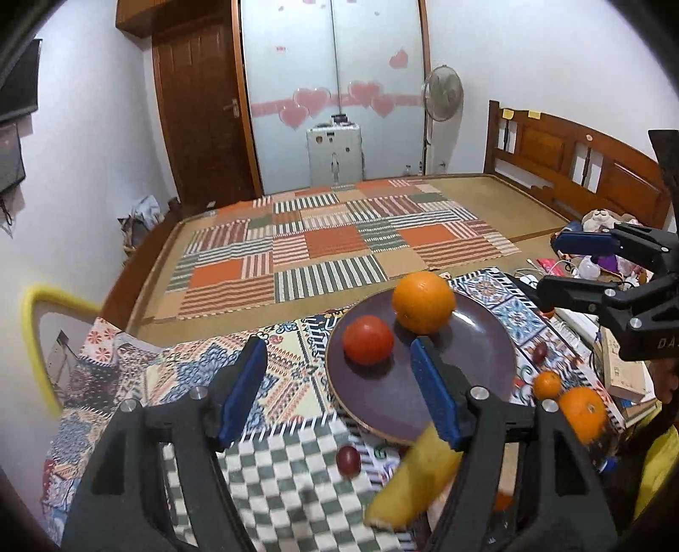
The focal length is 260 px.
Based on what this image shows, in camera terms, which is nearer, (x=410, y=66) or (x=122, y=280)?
(x=122, y=280)

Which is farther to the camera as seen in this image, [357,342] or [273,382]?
[273,382]

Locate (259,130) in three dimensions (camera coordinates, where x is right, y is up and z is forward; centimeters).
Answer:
(-61.8, 110.2, 171.0)

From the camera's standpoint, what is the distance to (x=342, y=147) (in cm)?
157.7

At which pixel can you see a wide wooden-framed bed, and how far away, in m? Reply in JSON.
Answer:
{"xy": [466, 200], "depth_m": 1.086}

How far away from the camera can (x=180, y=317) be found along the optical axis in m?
0.60

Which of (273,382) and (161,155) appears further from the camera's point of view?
(161,155)

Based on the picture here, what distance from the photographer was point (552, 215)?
0.97 metres

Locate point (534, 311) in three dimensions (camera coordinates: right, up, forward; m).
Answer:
(0.268, -0.051, 0.285)

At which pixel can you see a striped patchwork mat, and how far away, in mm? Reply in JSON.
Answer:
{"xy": [339, 250], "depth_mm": 790}

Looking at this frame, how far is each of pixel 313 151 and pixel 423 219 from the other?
3.337ft

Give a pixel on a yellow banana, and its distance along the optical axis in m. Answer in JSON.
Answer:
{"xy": [416, 479], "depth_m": 0.126}

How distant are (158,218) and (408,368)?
1.88 metres

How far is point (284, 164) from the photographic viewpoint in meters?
1.92

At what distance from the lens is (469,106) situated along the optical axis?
1.42 meters

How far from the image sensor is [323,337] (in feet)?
0.98

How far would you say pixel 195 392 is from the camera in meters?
0.07

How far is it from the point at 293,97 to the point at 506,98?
1.50 metres

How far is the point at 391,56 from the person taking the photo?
1.53 m

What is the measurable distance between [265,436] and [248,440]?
0.02 metres
